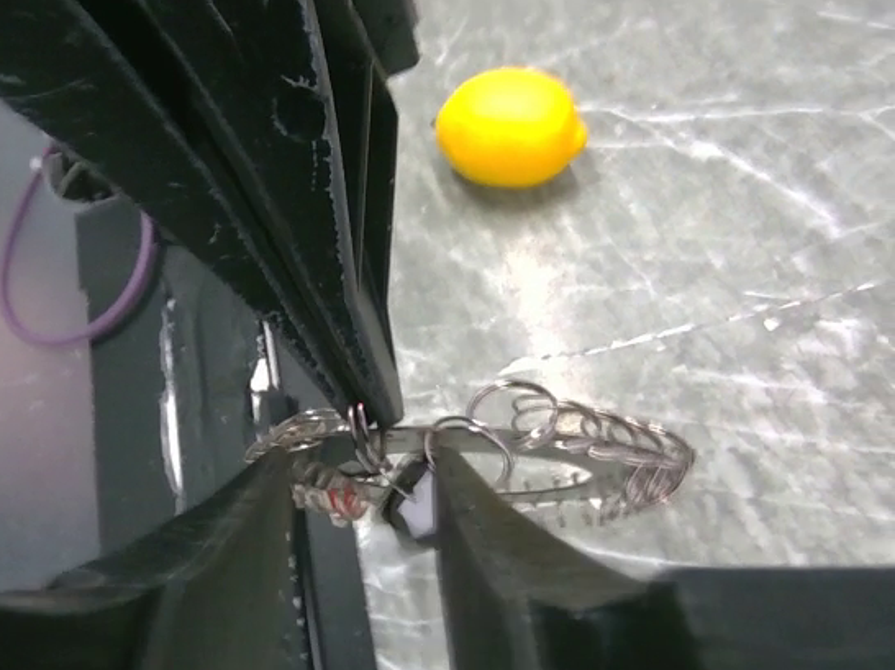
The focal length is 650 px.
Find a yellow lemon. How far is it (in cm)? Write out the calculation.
Position in the image: (510, 130)
Edges: (448, 159), (571, 98)
Apparent size = sqrt((571 - 448)**2 + (159 - 98)**2) = 137 px
Actual size ~ 7.8 cm
Distance from the camera = focal length * actual size / apparent size = 650 * 7.8 / 137 = 37.0 cm
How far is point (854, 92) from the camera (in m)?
0.397
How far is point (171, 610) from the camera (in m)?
0.067
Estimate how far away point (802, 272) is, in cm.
36.7
